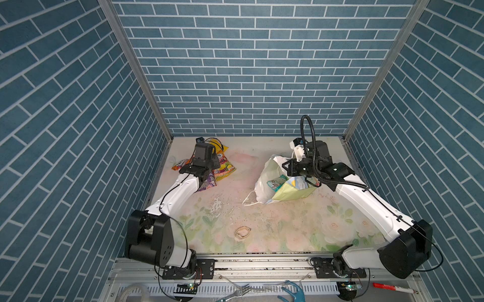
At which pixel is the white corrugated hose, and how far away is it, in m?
(141, 288), 0.704 m
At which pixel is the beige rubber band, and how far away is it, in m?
(238, 237), 0.820 m
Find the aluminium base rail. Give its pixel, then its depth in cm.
(240, 266), 76.9 cm
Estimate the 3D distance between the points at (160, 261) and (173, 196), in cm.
15.5
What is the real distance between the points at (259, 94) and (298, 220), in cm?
69.5
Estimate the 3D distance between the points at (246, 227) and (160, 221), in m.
0.494
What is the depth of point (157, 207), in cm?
46.4
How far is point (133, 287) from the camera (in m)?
0.691
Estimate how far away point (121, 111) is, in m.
0.822
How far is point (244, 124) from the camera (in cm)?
121.8
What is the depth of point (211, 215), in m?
0.903
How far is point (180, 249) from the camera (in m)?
0.586
